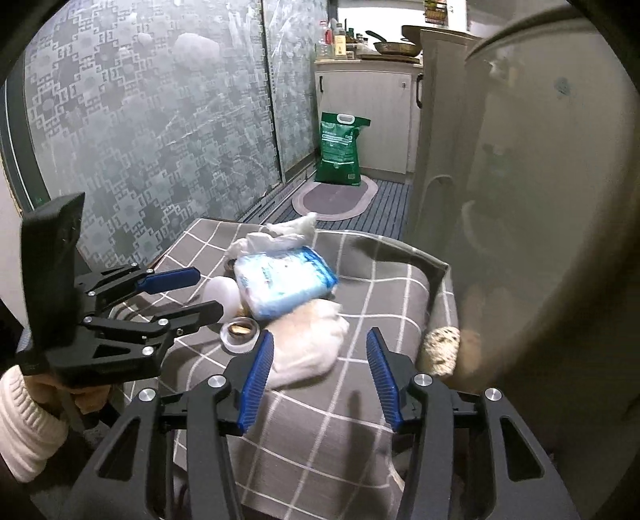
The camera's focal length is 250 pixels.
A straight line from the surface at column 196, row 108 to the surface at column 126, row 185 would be 31.0 centimetres long.
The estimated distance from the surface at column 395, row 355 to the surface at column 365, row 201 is 118.9 centimetres.
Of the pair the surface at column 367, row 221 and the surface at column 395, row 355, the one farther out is the surface at column 367, row 221.
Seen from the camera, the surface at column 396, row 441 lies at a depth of 11.6 centimetres.
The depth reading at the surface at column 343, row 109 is 114.8 centimetres.
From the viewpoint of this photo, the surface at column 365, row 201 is 120.1 centimetres away.
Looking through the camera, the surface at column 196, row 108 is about 53.9 centimetres away.
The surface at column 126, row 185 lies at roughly 42.7 centimetres from the camera.
